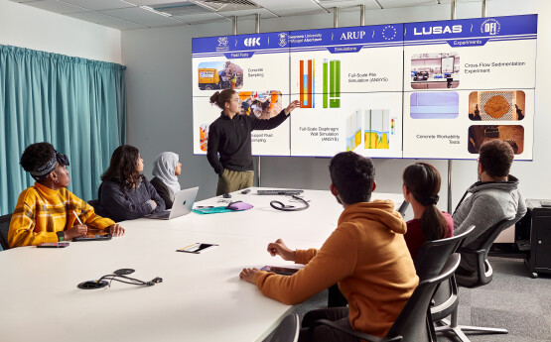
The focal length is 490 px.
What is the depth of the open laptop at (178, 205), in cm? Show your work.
Opposite edges: (157, 219), (197, 187)
True size across the view ≈ 31.7 cm
Size in the image = sqrt((197 - 157)^2 + (219 - 187)^2) = 51 px
Depth = focal length * true size / size in the image = 490 * 31.7 / 51 = 304.6 cm
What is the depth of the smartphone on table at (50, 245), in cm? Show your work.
Opposite edges: (36, 245), (69, 244)
True size across the view ≈ 14.9 cm
Size in the image = sqrt((69 - 36)^2 + (245 - 244)^2) = 33 px
Depth = focal length * true size / size in the image = 490 * 14.9 / 33 = 221.2 cm
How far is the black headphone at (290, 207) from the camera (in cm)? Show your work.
Opposite edges: (270, 205), (308, 202)
True size across the view ≈ 26.7 cm
Size in the image = sqrt((308 - 270)^2 + (205 - 202)^2) = 38 px
Depth = focal length * true size / size in the image = 490 * 26.7 / 38 = 344.3 cm
